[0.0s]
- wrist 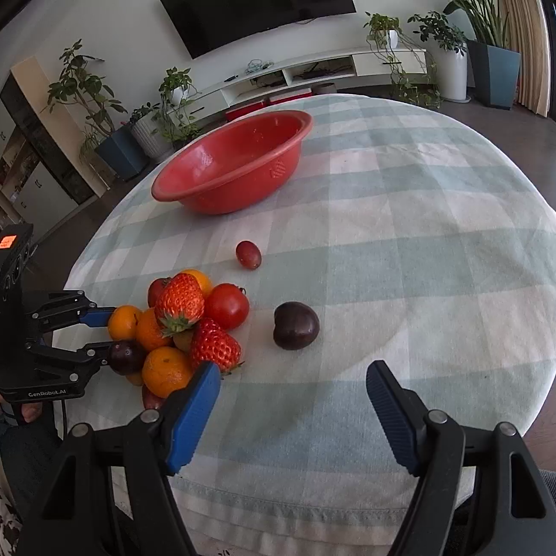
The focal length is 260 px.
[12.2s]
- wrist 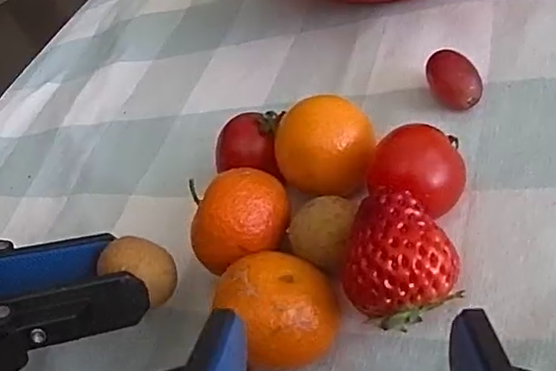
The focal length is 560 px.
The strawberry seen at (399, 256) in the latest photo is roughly 3.0 cm across.
